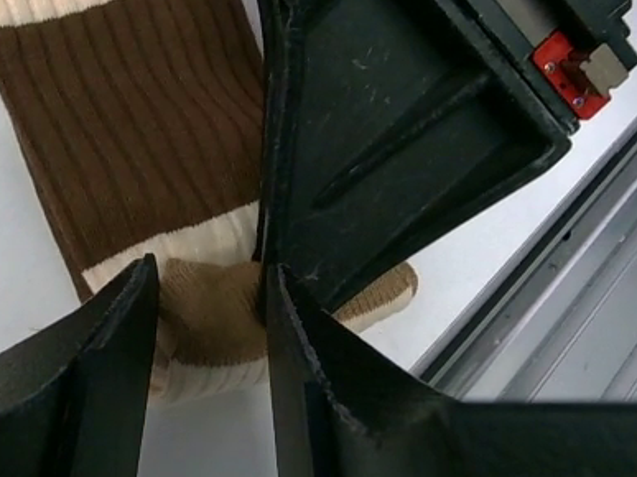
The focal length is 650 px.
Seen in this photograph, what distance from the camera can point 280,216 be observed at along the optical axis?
149mm

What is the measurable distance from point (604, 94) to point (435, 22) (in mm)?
36

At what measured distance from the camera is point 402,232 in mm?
154

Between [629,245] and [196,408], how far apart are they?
0.181 metres

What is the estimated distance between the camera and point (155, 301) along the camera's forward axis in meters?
0.144

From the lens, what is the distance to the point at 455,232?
22.3cm

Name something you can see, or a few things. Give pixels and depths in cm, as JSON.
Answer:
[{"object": "socks", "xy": [125, 130], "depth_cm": 16.5}]

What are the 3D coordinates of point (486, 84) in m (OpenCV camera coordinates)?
(0.035, -0.032, 0.138)

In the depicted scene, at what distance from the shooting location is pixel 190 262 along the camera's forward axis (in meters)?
0.162

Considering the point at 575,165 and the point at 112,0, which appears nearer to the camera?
the point at 112,0

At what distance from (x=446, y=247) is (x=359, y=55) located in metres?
0.097

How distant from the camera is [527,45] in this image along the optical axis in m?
0.131

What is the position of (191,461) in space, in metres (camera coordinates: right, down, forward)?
(-0.032, 0.057, 0.164)

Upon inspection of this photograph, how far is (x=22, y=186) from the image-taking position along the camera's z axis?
15.5 cm

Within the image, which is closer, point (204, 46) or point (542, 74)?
point (542, 74)

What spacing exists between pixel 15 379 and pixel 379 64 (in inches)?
3.87

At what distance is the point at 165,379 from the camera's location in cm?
15.2

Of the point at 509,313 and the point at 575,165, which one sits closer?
the point at 509,313
